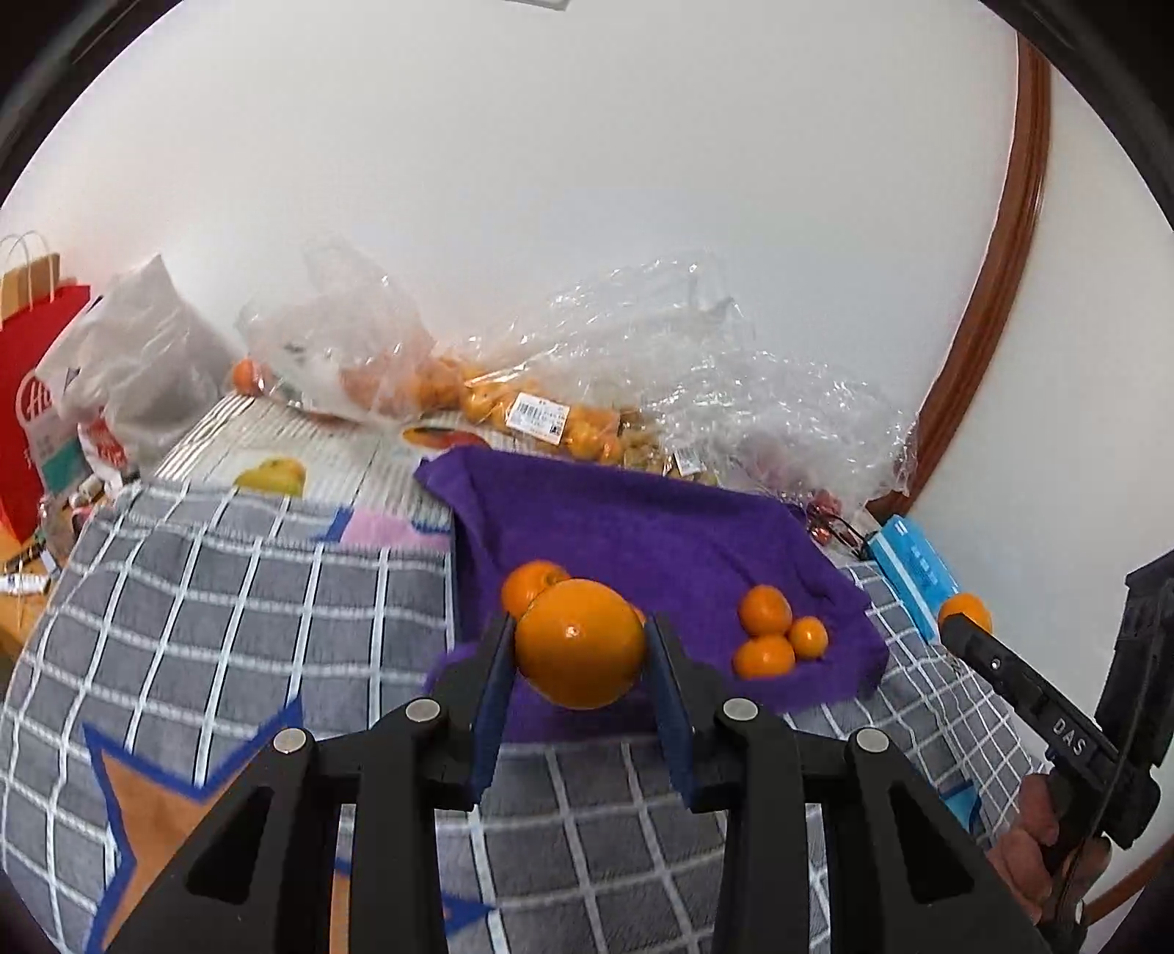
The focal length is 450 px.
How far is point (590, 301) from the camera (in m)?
0.403
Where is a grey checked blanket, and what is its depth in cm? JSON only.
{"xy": [257, 610], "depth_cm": 19.8}
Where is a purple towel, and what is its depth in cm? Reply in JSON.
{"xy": [646, 529], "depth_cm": 37.8}
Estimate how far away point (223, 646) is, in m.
0.172
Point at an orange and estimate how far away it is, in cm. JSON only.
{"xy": [580, 643], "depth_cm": 10.3}
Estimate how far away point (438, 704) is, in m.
0.076
